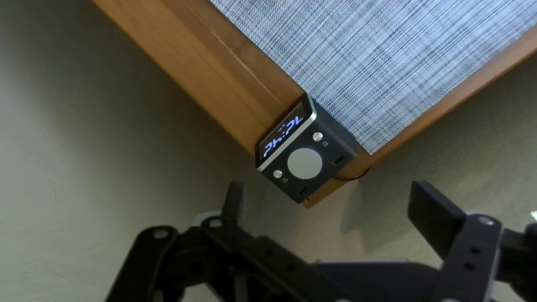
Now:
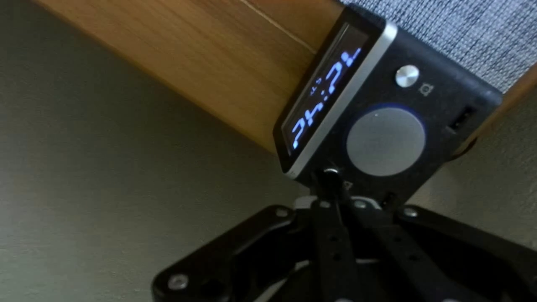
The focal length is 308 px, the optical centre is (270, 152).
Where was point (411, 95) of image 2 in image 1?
[318, 145]
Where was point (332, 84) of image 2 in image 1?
[288, 130]
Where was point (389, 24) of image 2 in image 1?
[314, 112]
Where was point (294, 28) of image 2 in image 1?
[277, 94]
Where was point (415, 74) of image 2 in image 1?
[321, 136]
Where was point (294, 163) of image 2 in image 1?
[262, 164]
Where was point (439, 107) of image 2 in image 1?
[329, 152]
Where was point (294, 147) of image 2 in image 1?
[264, 156]
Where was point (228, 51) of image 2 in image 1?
[240, 97]
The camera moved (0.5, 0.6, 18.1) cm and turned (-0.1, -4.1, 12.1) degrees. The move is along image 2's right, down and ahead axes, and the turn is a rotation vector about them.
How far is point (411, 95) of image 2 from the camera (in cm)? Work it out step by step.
Match in image 1: (318, 145)
Lens distortion: small
Corrected for the turn = (318, 145) rotated by (0.1, 4.1, -12.1) degrees = (338, 132)
Disparity in x = 338 - 411 = -73 px
Pixels from centre = 338 - 270 = 68 px
Depth = (focal length * move right - pixels from centre * move ahead) / disparity = (308 * 0.5 - 68 * 18.1) / (-73) = (154 - 1230.8) / (-73) = -1076.8 / (-73) = 14.8 cm
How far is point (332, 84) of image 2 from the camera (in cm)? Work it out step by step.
Match in image 1: (288, 130)
Lens distortion: small
Corrected for the turn = (288, 130) rotated by (0.1, 4.1, -12.1) degrees = (305, 124)
Disparity in y = 124 - 84 = 40 px
Pixels from centre = 124 - 152 = -28 px
Depth = (focal length * move down - pixels from centre * move ahead) / disparity = (308 * 0.6 - (-28) * 18.1) / 40 = (184.8 - (-506.8)) / 40 = 691.6 / 40 = 17.3 cm
